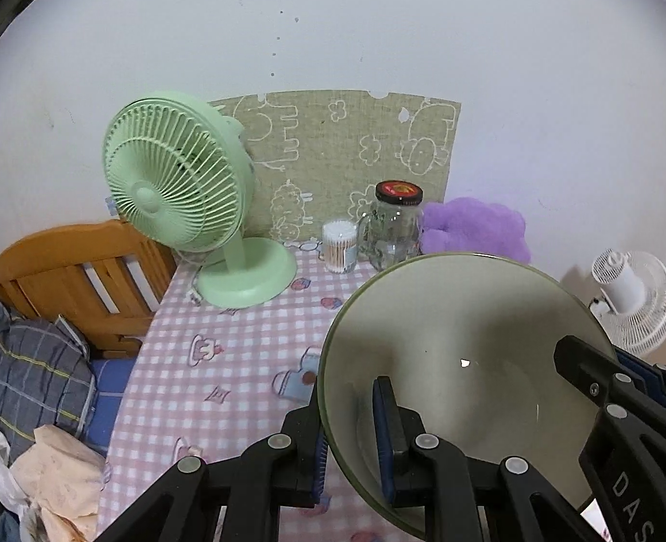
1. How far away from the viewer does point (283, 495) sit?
2.3 inches
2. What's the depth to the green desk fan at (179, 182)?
10.0 inches
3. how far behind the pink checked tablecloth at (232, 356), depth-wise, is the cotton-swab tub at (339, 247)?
3.8 inches
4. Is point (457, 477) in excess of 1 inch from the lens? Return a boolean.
True
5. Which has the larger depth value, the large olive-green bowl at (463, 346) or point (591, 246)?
Point (591, 246)
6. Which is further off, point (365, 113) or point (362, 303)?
Point (365, 113)
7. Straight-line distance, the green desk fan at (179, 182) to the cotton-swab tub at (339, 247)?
10.3 inches
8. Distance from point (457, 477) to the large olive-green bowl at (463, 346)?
3.7 inches
